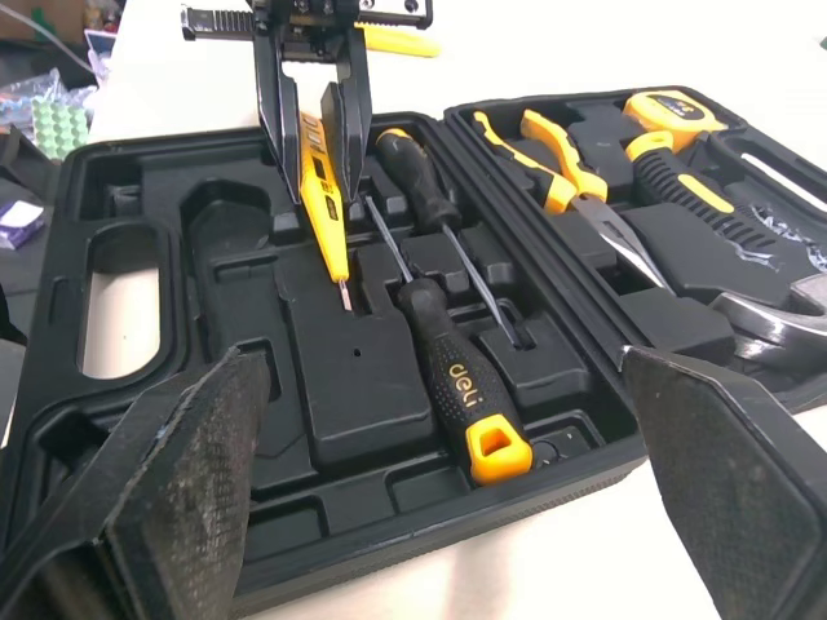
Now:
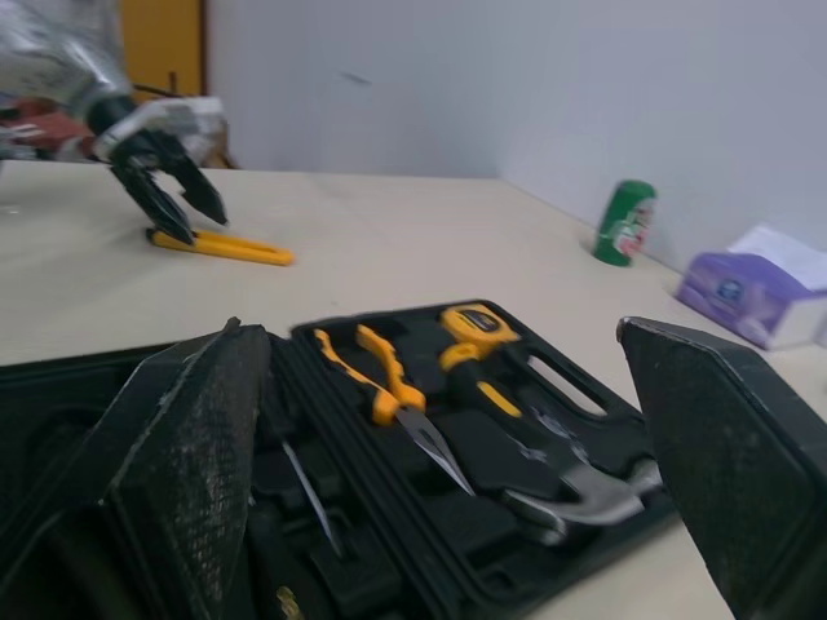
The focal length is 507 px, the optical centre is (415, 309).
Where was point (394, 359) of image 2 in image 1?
[570, 146]
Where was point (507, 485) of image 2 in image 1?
[718, 287]
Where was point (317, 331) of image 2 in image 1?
[477, 114]
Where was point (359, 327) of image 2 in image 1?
[526, 112]
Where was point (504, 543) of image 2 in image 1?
[715, 350]
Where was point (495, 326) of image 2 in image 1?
[696, 113]
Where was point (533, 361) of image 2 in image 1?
[747, 155]
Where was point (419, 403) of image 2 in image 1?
[601, 193]
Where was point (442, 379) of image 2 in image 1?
[629, 169]
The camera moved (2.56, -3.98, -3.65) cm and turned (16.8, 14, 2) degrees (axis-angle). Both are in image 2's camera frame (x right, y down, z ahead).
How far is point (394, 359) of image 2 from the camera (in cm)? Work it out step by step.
Match in image 1: (570, 146)
Lens distortion: small
With the camera's turn undone = (570, 146) rotated by (-16.8, -14, -2) degrees = (434, 301)
Disparity in y = 301 - 359 = -58 px
Pixels from centre = 301 - 309 = -8 px
Depth = (focal length * move down - pixels from centre * move ahead) / disparity = (507 * (-3.98) - (-8) * (-3.65)) / (-58) = (-2017.86 - 29.2) / (-58) = -2047.06 / (-58) = 35.3 cm
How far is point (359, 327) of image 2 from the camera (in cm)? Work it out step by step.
Match in image 1: (526, 112)
Lens distortion: small
With the camera's turn undone = (526, 112) rotated by (-16.8, -14, -2) degrees = (393, 271)
Disparity in y = 271 - 327 = -56 px
Pixels from centre = 271 - 309 = -38 px
Depth = (focal length * move down - pixels from centre * move ahead) / disparity = (507 * (-3.98) - (-38) * (-3.65)) / (-56) = (-2017.86 - 138.7) / (-56) = -2156.56 / (-56) = 38.5 cm
